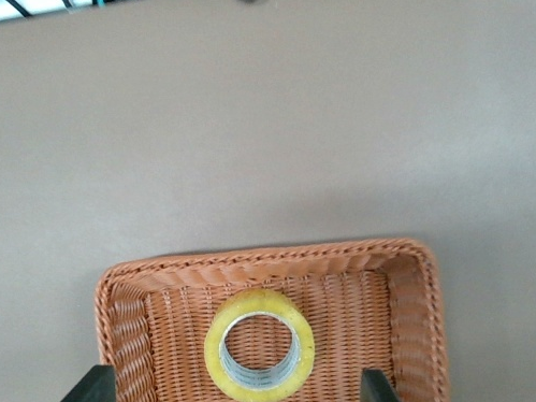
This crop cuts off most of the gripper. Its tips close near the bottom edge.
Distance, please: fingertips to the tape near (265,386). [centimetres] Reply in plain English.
From the fingertips, the distance to the tape near (265,386) comes to 28.1 centimetres.
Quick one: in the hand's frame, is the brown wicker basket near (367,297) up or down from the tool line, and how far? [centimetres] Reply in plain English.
For the arm to point straight at the brown wicker basket near (367,297), its up/down shift in gripper coordinates is 3.6 centimetres down.
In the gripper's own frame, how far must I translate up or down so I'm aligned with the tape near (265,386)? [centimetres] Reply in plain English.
The TCP, moving up or down in the tool frame to center on the tape near (265,386), needs to go 11.7 centimetres down.
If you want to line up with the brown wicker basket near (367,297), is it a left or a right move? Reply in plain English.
In this image, the brown wicker basket near (367,297) sits on the gripper's right.
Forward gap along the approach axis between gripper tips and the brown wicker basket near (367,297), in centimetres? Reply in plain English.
Measured along the approach axis, the fingertips are short of the brown wicker basket near (367,297) by 30.6 centimetres.
